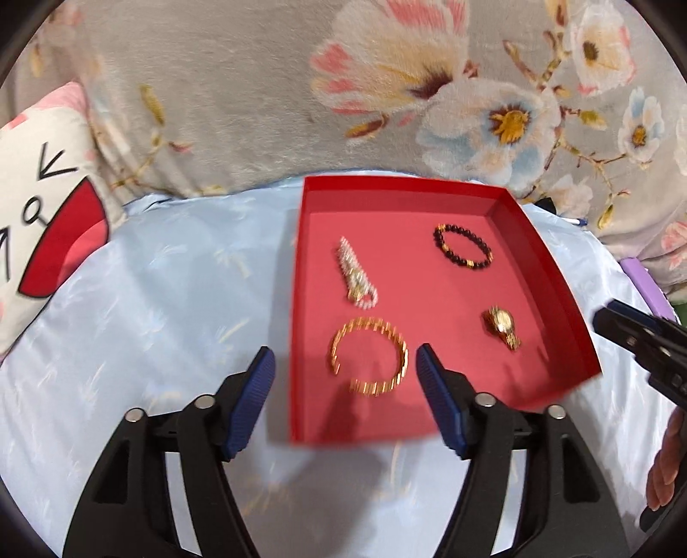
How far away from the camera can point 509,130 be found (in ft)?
0.87

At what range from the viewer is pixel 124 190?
0.32m

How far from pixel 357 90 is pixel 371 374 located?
295mm

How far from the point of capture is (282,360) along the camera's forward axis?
0.19 m

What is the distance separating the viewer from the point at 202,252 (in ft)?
0.82

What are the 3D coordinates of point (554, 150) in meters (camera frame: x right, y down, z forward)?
(0.325, -0.198, 0.273)

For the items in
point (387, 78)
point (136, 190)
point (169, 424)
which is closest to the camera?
point (169, 424)

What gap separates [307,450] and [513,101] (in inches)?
16.70

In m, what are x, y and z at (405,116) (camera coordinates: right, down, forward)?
(0.077, -0.200, 0.277)

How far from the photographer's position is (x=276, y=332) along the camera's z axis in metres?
0.20

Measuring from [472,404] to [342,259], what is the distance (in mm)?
179

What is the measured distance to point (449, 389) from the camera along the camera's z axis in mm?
80

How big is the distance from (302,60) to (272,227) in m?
0.20

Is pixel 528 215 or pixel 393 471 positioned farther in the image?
pixel 528 215

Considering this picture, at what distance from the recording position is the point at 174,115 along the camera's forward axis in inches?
9.64

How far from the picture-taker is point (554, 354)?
18.6 cm

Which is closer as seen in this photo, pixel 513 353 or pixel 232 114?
pixel 513 353
